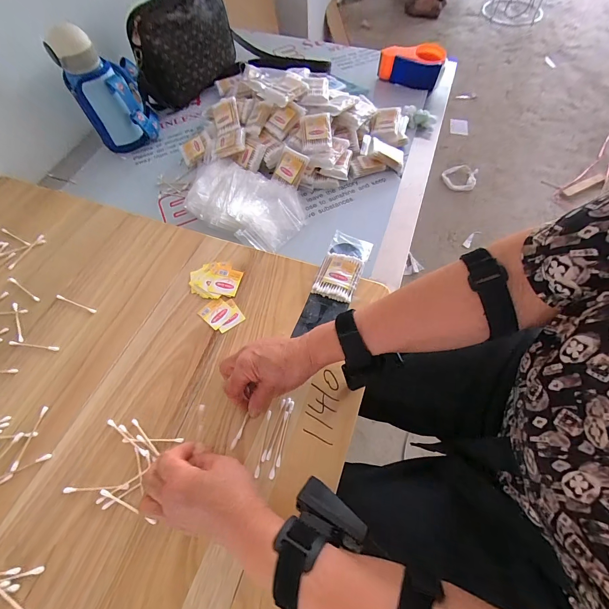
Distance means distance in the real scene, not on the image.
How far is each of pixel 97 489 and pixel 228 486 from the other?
180 millimetres

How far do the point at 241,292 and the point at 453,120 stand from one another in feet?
4.992

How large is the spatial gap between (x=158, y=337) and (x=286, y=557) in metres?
0.319

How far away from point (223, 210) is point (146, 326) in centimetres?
25.0

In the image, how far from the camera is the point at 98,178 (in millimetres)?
680

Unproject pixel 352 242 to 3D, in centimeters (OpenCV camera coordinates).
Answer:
(7.7, -10.0, 49.3)

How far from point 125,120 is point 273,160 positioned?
326 mm

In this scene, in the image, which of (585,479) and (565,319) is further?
(565,319)

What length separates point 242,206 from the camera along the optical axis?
56.6 cm

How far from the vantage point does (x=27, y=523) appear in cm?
32.7

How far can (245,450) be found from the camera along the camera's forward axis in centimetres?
35.4

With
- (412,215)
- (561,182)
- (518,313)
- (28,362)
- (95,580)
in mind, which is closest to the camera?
(518,313)

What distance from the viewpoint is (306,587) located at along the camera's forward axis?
0.225m

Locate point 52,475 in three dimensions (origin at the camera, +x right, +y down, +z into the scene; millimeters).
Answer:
(-288, 195, 349)

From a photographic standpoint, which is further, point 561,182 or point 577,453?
point 561,182

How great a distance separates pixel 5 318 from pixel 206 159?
17.14 inches

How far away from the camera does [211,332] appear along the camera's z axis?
0.432m

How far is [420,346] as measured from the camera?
0.991 feet

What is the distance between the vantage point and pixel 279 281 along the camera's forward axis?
18.73 inches

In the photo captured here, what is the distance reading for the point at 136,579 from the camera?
1.014 ft

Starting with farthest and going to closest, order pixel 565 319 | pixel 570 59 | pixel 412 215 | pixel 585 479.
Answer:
pixel 570 59, pixel 412 215, pixel 565 319, pixel 585 479

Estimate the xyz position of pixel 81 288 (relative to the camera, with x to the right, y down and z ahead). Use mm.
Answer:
(-339, -24, 466)
